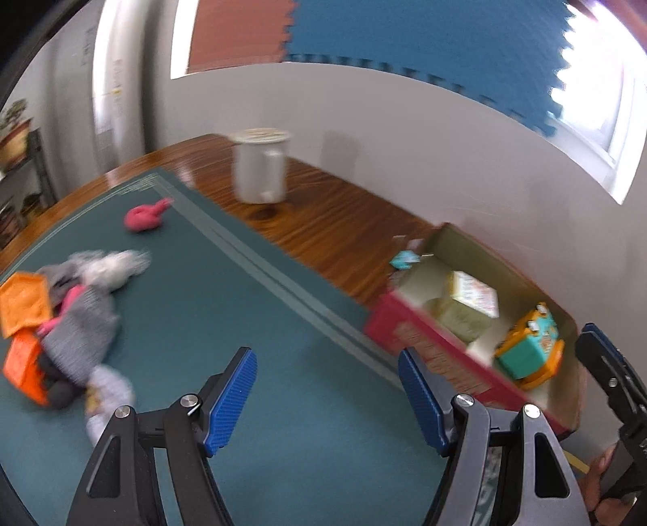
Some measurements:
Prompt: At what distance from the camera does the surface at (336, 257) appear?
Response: 28.9 cm

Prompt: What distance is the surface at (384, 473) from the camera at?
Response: 13.7 cm

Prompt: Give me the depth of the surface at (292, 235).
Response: 30.5 cm

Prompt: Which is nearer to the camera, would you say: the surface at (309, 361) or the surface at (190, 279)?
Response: the surface at (309, 361)

